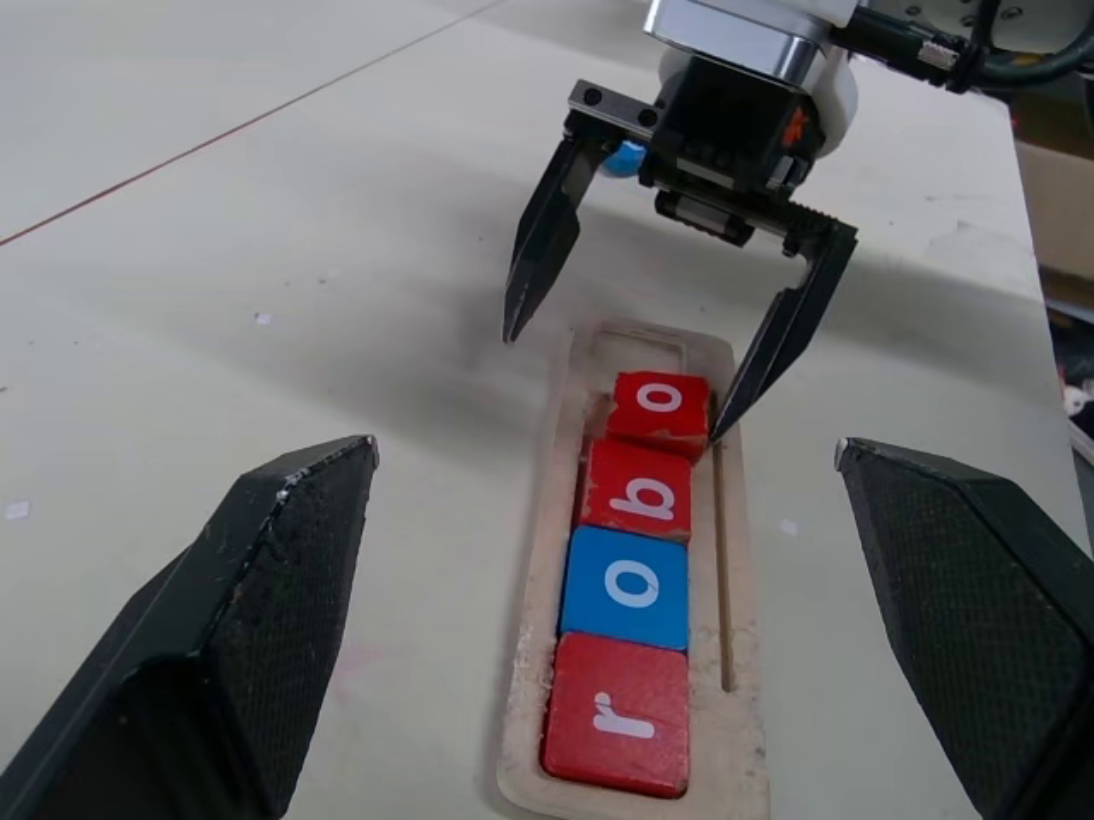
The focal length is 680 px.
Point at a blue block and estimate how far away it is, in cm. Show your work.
Position in the image: (624, 593)
Opposite edges: (566, 578), (686, 596)
Size in pixels = √((686 - 566)² + (596 - 578)²) = 121 px
True size ≈ 3.1 cm
Distance = focal length × true size / size in pixels = 680 × 3.1 / 121 = 17.4 cm
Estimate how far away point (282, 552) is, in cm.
7.0
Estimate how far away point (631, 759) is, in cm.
14.4
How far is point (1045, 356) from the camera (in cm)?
29.2
